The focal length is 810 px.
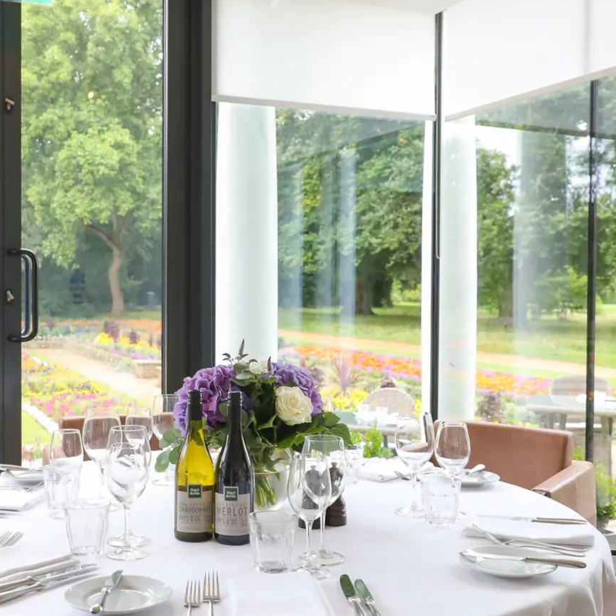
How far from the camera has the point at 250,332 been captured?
4.40 meters

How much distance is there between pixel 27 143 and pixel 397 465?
2461 millimetres

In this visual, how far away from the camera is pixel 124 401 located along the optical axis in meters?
4.22

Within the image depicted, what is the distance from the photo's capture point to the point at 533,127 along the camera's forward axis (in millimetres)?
4311

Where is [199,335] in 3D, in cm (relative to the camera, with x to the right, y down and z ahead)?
(-58, 15, 430)

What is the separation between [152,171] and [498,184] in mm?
1919

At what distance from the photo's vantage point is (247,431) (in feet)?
6.17

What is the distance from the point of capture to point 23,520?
2.03 metres

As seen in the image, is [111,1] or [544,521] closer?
[544,521]

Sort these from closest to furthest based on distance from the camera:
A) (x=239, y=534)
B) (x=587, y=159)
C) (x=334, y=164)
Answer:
1. (x=239, y=534)
2. (x=587, y=159)
3. (x=334, y=164)

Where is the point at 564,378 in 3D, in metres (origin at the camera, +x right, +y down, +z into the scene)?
(1.28, 0.35, 4.13)

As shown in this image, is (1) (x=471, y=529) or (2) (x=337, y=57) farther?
(2) (x=337, y=57)

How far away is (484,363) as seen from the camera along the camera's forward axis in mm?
4705

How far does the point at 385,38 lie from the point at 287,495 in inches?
137

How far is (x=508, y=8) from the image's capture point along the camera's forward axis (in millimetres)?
4354

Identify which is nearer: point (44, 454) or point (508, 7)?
point (44, 454)

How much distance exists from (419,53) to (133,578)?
13.1ft

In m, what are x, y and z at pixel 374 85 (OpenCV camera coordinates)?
(0.38, -1.28, 4.71)

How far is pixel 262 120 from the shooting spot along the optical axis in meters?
4.41

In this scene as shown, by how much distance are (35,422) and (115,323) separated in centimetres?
64

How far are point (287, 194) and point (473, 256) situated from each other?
3.79ft

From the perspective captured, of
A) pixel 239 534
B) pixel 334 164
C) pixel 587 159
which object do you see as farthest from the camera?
pixel 334 164

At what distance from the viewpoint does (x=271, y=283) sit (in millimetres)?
4476
